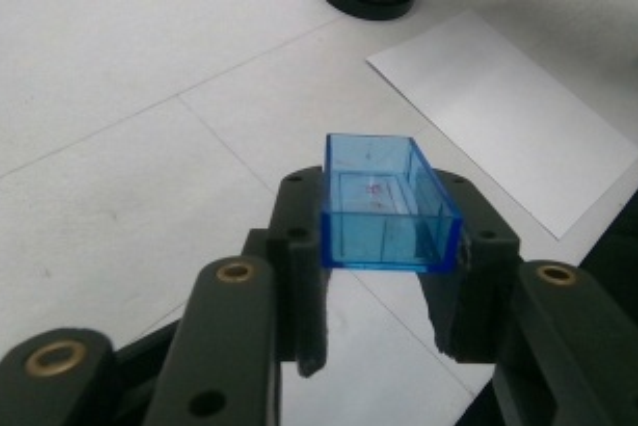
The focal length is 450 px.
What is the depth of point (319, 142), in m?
0.23
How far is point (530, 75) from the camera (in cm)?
29.2
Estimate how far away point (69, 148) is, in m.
0.20
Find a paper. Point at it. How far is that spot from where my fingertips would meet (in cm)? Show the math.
Where the fingertips would meet: at (360, 229), depth ~ 10.8 cm
Paper: at (514, 119), depth ~ 26.9 cm
Forward = object depth - fingertip depth = 26.9 - 10.8 = 16.1 cm
Right of the fingertips ~ 9.9 cm
Down from the fingertips ~ -7.3 cm
Total distance = sqrt(forward**2 + right**2 + down**2) = sqrt(16.1**2 + 9.9**2 + (-7.3)**2) = 20.3 cm
